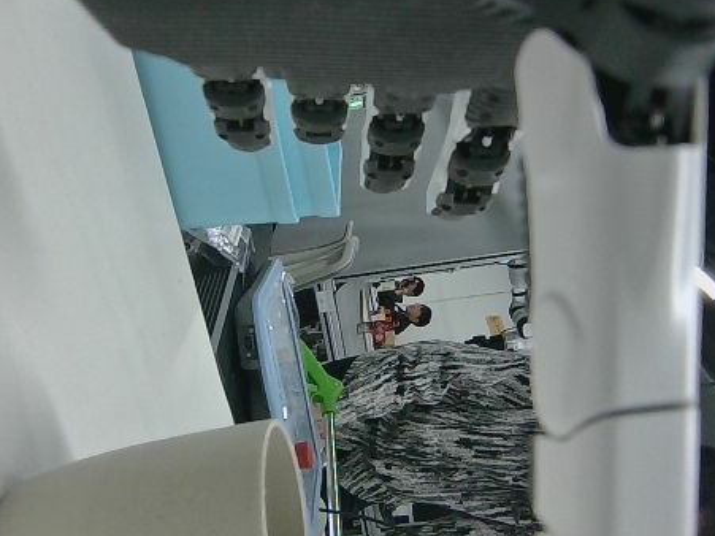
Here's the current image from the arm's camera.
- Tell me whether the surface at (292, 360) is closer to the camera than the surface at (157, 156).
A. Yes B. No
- B
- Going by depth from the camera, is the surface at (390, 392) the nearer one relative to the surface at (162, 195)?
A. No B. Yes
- A
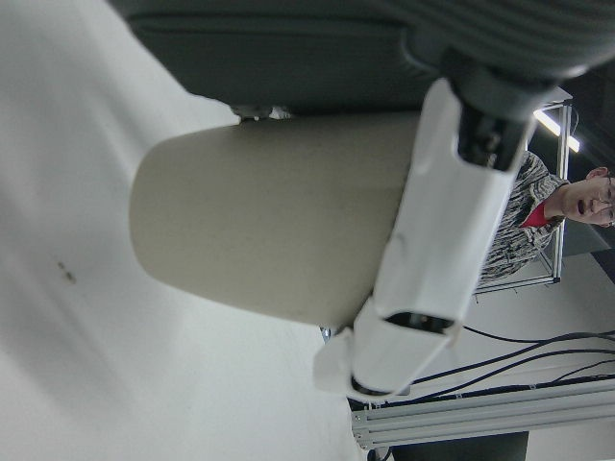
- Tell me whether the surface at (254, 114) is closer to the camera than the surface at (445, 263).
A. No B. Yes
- A
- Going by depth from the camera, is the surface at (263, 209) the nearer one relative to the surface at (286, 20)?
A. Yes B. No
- B
